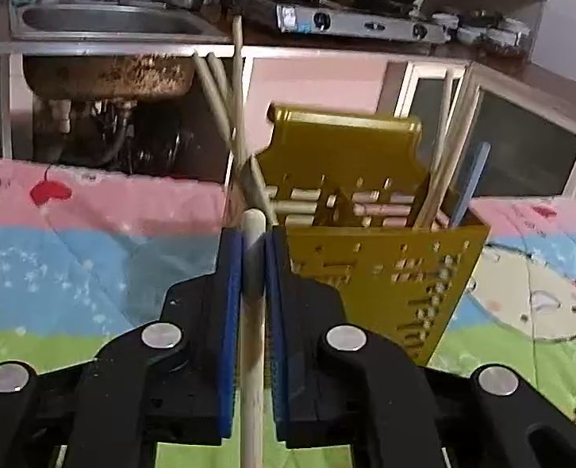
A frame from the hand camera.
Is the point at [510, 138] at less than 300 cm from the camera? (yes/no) Yes.
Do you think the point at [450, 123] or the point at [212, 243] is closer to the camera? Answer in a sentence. Between the point at [450, 123] and the point at [212, 243], the lens is nearest to the point at [212, 243].
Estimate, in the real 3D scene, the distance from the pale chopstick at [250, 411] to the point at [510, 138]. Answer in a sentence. The actual distance between the pale chopstick at [250, 411] and the point at [510, 138] is close to 165.5 cm.
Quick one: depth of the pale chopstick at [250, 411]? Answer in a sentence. The pale chopstick at [250, 411] appears at a camera distance of 11.5 cm.
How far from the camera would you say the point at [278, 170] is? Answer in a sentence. Relative to the camera, the point at [278, 170] sits at a depth of 30.8 cm.
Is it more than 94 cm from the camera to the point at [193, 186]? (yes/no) No.
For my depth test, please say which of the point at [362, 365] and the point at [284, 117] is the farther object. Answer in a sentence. Of the point at [362, 365] and the point at [284, 117], the one sitting further away is the point at [284, 117].
